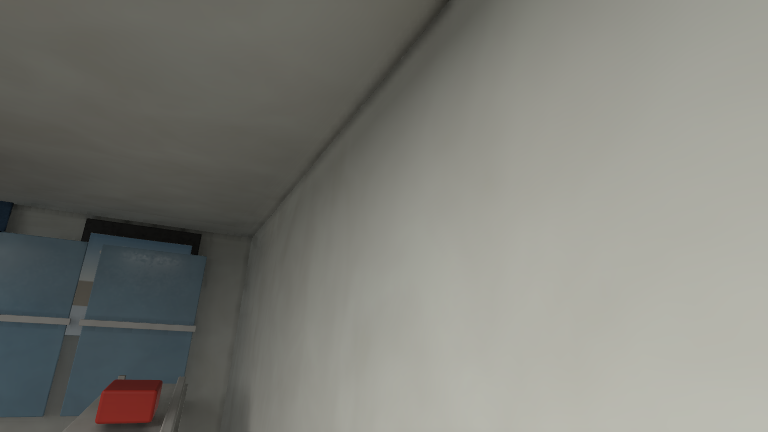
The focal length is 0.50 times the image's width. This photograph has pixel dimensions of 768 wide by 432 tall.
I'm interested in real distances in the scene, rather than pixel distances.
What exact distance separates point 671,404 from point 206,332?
3934 mm

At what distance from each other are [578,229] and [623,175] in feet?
0.203

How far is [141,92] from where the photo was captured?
1161 millimetres

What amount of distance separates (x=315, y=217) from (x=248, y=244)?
8.944 feet

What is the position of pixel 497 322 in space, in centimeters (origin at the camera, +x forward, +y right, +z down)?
(45.3, 13.0, 12.2)

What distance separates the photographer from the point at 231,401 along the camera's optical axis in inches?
120.12

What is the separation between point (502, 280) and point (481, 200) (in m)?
0.115

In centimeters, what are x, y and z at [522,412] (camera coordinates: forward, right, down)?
(39.7, 13.9, 19.7)

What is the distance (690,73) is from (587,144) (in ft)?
0.313

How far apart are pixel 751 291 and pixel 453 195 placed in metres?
0.372

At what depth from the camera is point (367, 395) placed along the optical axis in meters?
0.748

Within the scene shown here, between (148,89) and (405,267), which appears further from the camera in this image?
(148,89)

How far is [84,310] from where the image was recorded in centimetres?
322.0

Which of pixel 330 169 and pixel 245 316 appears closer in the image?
pixel 330 169

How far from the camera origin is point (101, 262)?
3319 millimetres

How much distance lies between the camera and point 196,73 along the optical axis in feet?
3.386

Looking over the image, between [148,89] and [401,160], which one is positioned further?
[148,89]

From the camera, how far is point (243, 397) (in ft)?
7.964

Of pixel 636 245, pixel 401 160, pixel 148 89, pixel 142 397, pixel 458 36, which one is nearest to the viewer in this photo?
pixel 636 245

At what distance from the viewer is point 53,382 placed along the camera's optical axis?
3.141 m

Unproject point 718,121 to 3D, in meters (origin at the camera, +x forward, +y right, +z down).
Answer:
(0.279, 0.236, -0.067)

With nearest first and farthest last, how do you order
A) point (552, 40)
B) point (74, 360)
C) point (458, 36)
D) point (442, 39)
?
point (552, 40) → point (458, 36) → point (442, 39) → point (74, 360)

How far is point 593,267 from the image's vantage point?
1.151 feet
